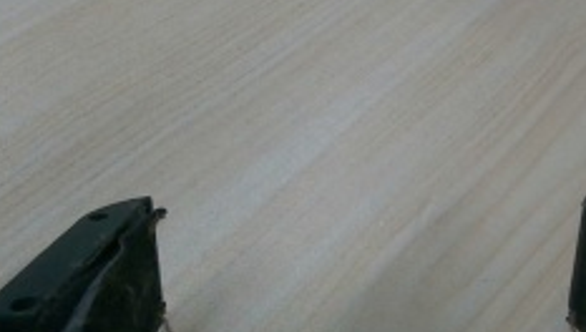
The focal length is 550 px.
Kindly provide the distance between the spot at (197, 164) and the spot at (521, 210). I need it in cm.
8.3 cm
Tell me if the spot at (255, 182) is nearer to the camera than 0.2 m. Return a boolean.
true
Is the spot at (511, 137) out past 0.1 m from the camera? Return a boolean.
true
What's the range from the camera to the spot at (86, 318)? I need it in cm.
6.8 cm
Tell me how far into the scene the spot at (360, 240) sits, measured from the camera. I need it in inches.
5.0 in
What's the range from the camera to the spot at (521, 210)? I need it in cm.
13.7 cm
